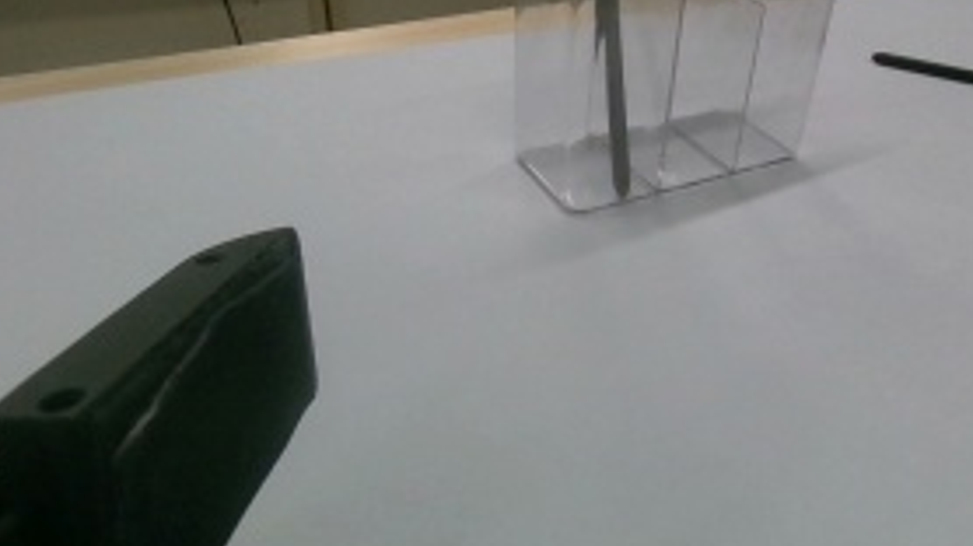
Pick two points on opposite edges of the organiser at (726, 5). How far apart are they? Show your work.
Physical size ≈ 13.2 cm
Opposite edges: (515, 73), (819, 54)
Apparent size = √((819 − 515)² + (73 − 54)²) = 305 px
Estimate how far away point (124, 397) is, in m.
0.060
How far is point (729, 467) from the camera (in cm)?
21.3
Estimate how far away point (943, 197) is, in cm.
34.4
